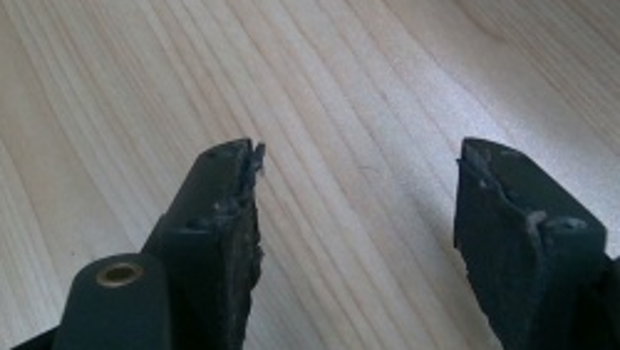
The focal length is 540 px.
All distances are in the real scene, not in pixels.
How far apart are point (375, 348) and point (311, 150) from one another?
0.054 metres

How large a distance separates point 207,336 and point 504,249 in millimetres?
46

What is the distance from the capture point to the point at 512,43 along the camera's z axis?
0.141 m

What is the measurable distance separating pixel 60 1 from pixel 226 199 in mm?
141

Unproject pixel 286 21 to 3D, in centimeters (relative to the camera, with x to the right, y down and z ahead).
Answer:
(-0.7, -4.6, 16.0)

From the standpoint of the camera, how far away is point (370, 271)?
5.37 inches

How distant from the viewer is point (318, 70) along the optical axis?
0.502ft

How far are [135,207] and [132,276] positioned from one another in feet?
0.302

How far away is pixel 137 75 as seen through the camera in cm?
16.8

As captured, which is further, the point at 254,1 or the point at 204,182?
the point at 254,1

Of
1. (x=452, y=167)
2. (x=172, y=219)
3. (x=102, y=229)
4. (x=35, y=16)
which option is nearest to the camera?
(x=172, y=219)

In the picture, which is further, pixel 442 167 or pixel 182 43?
pixel 182 43

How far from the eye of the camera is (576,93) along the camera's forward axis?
13.4 cm

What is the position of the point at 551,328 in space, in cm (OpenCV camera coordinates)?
(3.4, 2.1, 7.6)

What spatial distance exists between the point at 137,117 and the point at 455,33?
0.097 meters

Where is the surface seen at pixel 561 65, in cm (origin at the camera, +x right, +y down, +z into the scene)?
(6.5, -2.8, 13.7)

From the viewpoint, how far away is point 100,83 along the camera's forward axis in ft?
0.562

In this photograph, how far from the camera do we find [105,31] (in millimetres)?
176

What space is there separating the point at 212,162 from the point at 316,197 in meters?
0.055

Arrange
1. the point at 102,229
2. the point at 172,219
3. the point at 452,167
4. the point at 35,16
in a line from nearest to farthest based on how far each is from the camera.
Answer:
the point at 172,219 → the point at 452,167 → the point at 102,229 → the point at 35,16

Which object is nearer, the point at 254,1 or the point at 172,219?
the point at 172,219

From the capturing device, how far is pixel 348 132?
14.6cm

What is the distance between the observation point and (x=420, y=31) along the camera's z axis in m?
0.148
